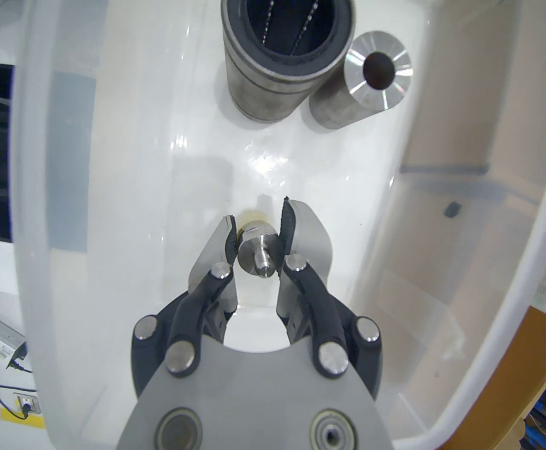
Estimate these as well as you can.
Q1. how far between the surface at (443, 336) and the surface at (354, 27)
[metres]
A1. roughly 0.158m

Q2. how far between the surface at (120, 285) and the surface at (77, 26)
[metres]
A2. roughly 0.182m

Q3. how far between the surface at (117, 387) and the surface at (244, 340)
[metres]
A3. roughly 0.138m

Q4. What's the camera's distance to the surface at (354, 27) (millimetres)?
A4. 71mm, roughly.

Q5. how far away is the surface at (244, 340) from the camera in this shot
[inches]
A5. Roughly 7.2in from the viewpoint.

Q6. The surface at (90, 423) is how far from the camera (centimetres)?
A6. Roughly 20.1cm from the viewpoint.

